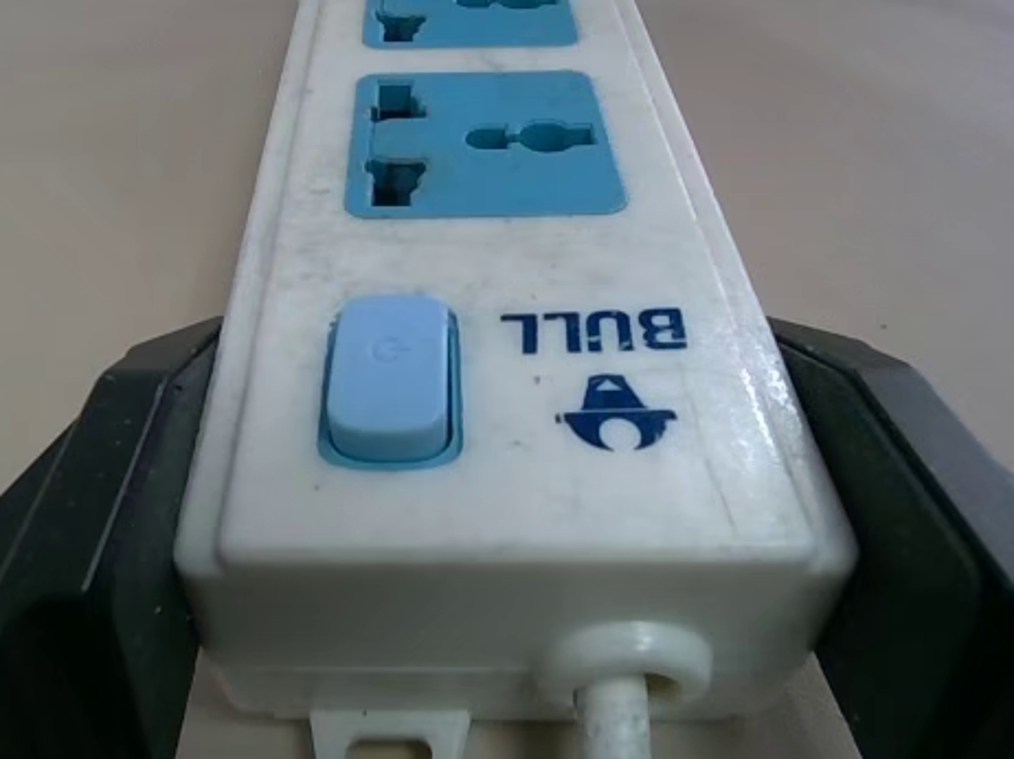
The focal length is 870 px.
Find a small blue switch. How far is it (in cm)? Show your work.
Pixel: (389, 389)
Edges: (325, 382), (455, 382)
Size in the image = 455 - 325 = 130 px
Actual size: about 1.2 cm
Depth = focal length * actual size / size in the image = 870 * 1.2 / 130 = 8.0 cm
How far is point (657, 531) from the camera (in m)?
0.069
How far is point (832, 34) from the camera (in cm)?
18.7
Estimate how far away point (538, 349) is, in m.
0.084
